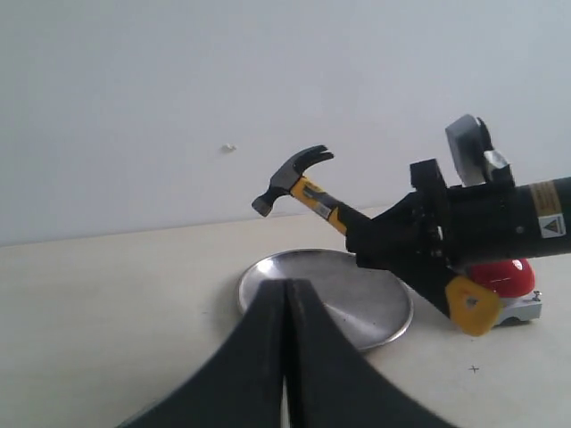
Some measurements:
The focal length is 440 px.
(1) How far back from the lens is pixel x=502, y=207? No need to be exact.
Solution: The depth is 29 centimeters.
